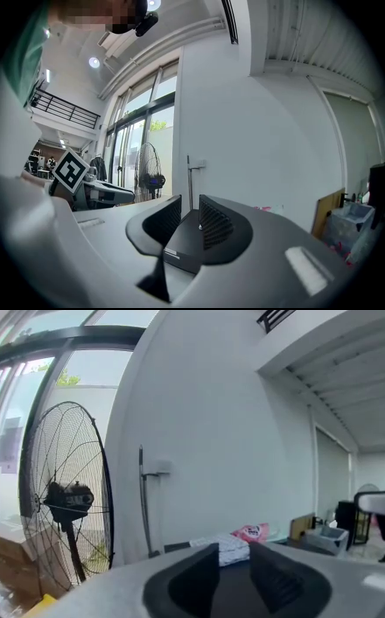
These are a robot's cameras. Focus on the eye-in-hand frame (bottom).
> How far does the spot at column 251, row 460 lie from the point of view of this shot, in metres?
1.051 m.
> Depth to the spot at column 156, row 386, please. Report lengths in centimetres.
90.8 cm.
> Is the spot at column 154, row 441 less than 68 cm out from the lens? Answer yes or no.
No.
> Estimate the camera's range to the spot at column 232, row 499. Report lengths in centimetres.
96.5 cm.
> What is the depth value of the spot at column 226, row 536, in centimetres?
55.0 cm.
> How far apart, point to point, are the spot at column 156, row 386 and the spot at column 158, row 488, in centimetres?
69.9 cm.
